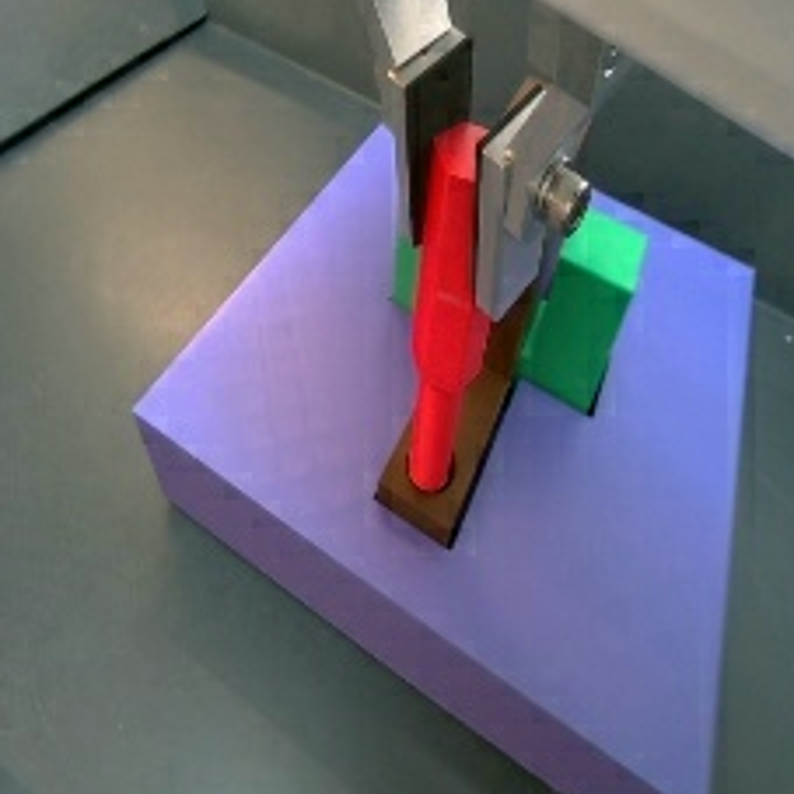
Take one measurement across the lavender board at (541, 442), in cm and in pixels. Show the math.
Physical size: about 24.3 cm
Endpoints: (379, 659), (692, 242)
Size in pixels = sqrt((692 - 379)^2 + (659 - 242)^2) = 521 px
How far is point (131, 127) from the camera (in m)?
0.395
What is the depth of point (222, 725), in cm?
21.2
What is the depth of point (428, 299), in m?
0.157
